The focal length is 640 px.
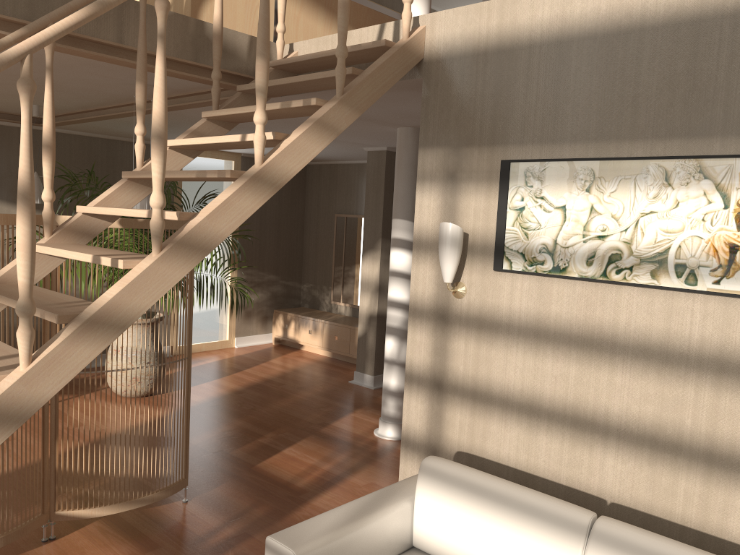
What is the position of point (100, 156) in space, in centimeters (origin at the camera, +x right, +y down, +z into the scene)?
(-275, -124, 655)

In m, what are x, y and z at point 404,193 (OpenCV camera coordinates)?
(0.26, -0.64, 4.85)

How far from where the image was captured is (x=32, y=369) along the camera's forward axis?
1.91m

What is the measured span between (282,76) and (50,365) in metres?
2.26

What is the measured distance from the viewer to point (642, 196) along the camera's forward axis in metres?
2.42

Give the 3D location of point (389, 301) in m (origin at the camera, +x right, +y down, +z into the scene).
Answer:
(0.15, 0.19, 4.97)

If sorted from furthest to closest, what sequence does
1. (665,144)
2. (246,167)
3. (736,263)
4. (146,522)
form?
(246,167) > (146,522) > (665,144) > (736,263)

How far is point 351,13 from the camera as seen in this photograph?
18.3 feet

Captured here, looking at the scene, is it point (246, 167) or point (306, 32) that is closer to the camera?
point (306, 32)

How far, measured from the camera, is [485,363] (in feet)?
9.59

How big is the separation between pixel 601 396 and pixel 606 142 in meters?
1.01

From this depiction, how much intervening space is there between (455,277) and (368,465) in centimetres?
198

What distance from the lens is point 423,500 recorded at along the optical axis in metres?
2.58

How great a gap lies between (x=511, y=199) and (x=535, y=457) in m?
1.12

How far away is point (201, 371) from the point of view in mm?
6774

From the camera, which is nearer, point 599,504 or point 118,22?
point 599,504

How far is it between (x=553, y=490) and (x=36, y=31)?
9.58 feet

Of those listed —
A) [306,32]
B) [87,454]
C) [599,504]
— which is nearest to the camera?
[599,504]

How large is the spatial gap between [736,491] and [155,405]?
454cm

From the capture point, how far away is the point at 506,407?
286 cm

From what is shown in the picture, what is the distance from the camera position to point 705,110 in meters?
2.27

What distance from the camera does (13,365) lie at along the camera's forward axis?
204cm
